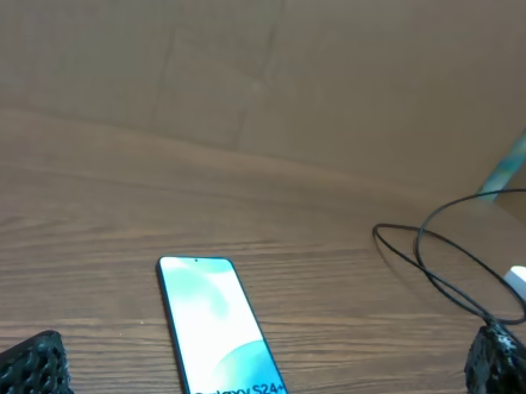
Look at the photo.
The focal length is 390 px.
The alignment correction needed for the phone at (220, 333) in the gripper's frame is 2.7 centimetres left and 14.9 centimetres down.
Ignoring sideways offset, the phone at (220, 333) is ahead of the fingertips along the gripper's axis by 16.4 centimetres.
